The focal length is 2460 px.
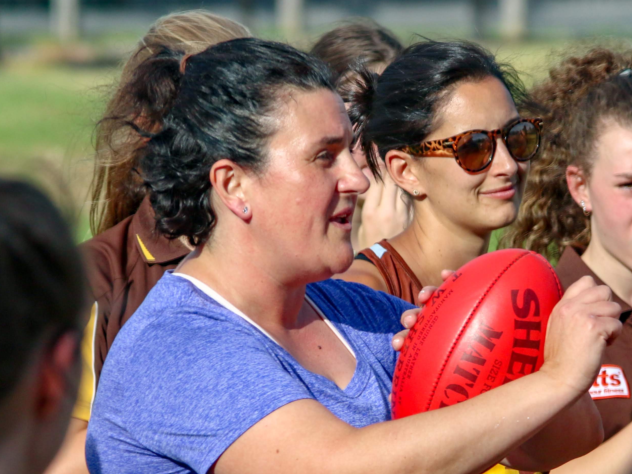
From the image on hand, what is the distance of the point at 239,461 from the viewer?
4.82 metres

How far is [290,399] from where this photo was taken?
4.86 metres

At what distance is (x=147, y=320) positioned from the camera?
208 inches

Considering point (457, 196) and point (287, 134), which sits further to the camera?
point (457, 196)

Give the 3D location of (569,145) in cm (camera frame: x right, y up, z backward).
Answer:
(83, 30, -806)

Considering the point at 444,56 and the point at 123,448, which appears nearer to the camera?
the point at 123,448

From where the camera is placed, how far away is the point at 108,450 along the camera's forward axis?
5205 millimetres

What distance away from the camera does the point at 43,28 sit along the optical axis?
4965 centimetres

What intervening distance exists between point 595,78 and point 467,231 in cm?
100

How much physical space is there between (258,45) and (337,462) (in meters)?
1.35

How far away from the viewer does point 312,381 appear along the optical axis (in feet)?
17.6

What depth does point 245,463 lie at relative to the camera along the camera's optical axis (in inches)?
189

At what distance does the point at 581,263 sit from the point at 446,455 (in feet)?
9.33

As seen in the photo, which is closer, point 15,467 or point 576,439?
point 15,467

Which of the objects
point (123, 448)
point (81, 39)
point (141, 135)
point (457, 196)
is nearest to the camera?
point (123, 448)

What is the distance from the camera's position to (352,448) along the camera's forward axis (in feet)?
15.7

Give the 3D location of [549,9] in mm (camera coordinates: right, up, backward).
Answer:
(5006, 4881, -52715)

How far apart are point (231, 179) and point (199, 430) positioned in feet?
2.78

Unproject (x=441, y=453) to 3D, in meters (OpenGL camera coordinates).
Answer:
(0.25, -0.43, -4.83)

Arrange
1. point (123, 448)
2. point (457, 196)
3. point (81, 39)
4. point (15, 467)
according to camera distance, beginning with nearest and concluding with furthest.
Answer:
1. point (15, 467)
2. point (123, 448)
3. point (457, 196)
4. point (81, 39)

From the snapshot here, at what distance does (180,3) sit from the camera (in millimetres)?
52402

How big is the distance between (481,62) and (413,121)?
0.29 metres

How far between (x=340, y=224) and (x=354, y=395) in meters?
0.39
